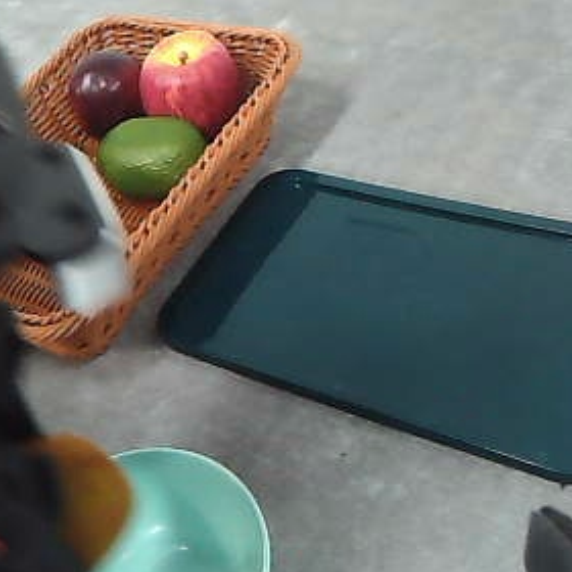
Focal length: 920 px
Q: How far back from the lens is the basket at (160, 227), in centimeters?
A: About 54.0 centimeters.
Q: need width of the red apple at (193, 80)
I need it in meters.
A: About 0.069 meters.
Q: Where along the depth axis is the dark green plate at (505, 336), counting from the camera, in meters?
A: About 0.493 meters.
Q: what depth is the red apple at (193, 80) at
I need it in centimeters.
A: About 60.7 centimeters.
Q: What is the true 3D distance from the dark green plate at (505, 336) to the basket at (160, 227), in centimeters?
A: About 20.2 centimeters.
